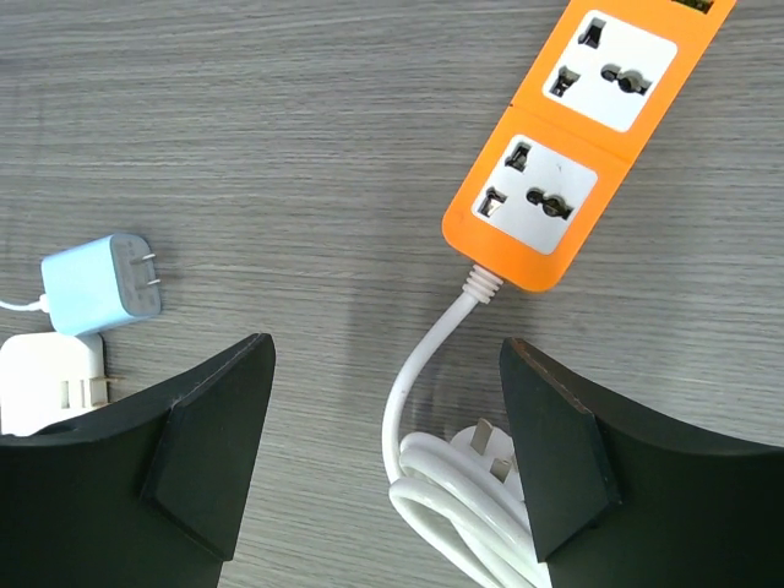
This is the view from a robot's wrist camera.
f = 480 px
What is the position of the orange socket strip relative to the gripper's fingertip point, as x, y, z in centimeters with camera axes x right, y down, z forward?

(8.0, -9.9, 1.5)

What is the vector from the point where the gripper's fingertips close together to the light blue plug? Camera axes: x right, y down, z forward. Unit: centimeters.

(-13.6, -2.3, 7.4)

